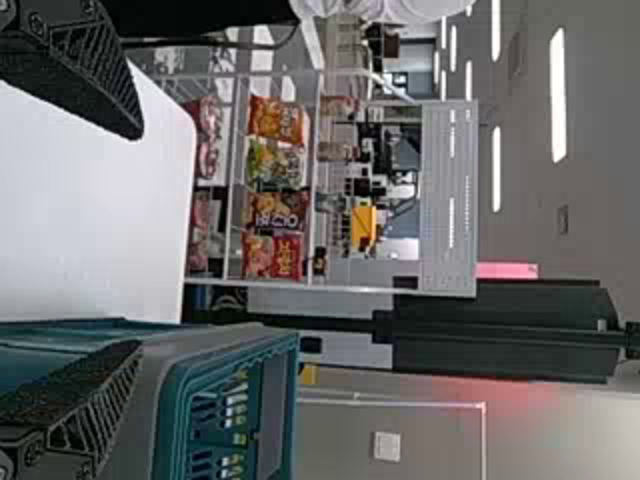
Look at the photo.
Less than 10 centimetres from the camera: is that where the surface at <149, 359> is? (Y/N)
N.
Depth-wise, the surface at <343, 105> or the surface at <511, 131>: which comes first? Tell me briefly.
That would be the surface at <343, 105>.
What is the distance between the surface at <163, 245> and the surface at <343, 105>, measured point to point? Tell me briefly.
Estimated: 92 centimetres.
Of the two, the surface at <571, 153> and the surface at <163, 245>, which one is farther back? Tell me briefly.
I think the surface at <571, 153>.
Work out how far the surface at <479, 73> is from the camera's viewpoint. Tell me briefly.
Looks like 673 centimetres.
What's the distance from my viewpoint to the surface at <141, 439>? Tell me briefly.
Somewhere near 21 centimetres.
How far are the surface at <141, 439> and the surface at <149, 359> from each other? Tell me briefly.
I'd say 4 centimetres.
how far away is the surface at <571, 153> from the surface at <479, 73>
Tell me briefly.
Best guess: 331 centimetres.
